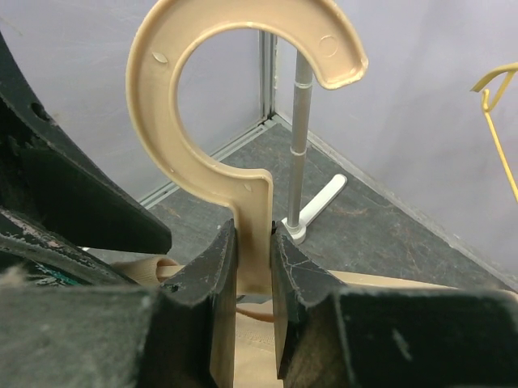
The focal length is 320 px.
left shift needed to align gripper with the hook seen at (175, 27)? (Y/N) Y.
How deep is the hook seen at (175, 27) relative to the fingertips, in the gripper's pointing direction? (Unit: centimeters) Close to 1.7 centimeters.
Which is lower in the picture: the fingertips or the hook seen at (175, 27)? The fingertips are lower in the picture.
